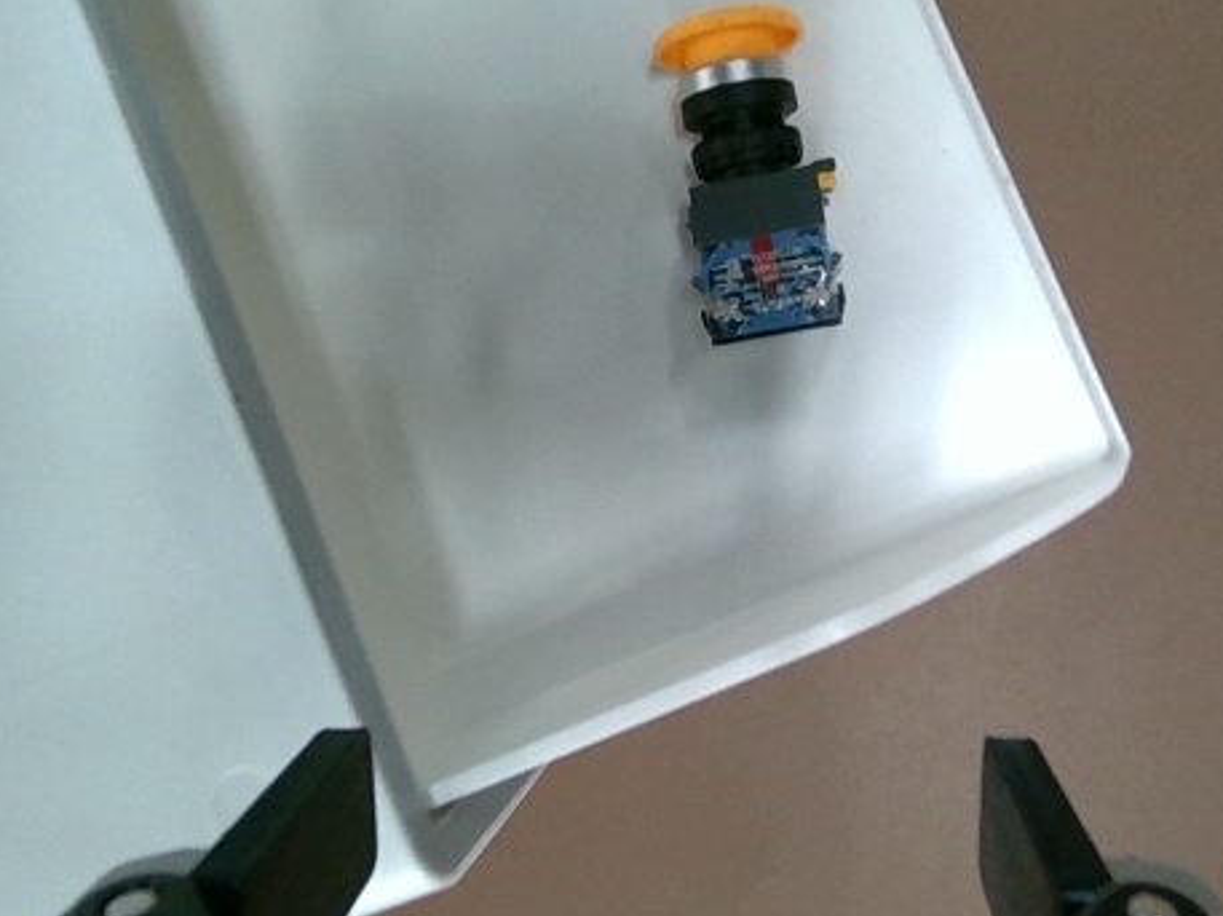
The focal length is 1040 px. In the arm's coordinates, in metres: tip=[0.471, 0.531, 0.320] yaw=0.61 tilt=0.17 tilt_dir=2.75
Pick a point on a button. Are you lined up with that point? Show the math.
Button: pixel (756, 212)
Going straight down, the gripper lands at: (732, 664)
Error right in the image ≈ 0.004 m
Error up in the image ≈ 0.103 m
Image right, in the arm's axes = (cos(yaw), sin(yaw)) = (cos(0.61), sin(0.61)) = (0.820, 0.573)
Image up, in the arm's axes = (-sin(yaw), cos(yaw)) = (-0.573, 0.820)
Move = error right · image right + error up · image up = 0.004 · (0.820, 0.573) + 0.103 · (-0.573, 0.820) = (-0.056, 0.087) m
Goal = tip + move = (0.471, 0.531) + (-0.056, 0.087) = (0.415, 0.618) m
Length of the move = √((-0.056)² + 0.087²) = 0.103 m
Lined up (within 0.02 m)? 0.103 ≥ 0.02, so no
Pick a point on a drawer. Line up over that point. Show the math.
Drawer: pixel (218, 274)
Going straight down, the gripper lands at: (732, 664)
Error right in the image ≈ -0.113 m
Error up in the image ≈ 0.088 m
Image right, in the arm's axes = (cos(yaw), sin(yaw)) = (cos(0.61), sin(0.61)) = (0.820, 0.573)
Image up, in the arm's axes = (-sin(yaw), cos(yaw)) = (-0.573, 0.820)
Move = error right · image right + error up · image up = -0.113 · (0.820, 0.573) + 0.088 · (-0.573, 0.820) = (-0.143, 0.007) m
Goal = tip + move = (0.471, 0.531) + (-0.143, 0.007) = (0.328, 0.538) m
Length of the move = √((-0.143)² + 0.007²) = 0.143 m
Lined up before moving (within 0.02 m)? 0.143 ≥ 0.02, so no
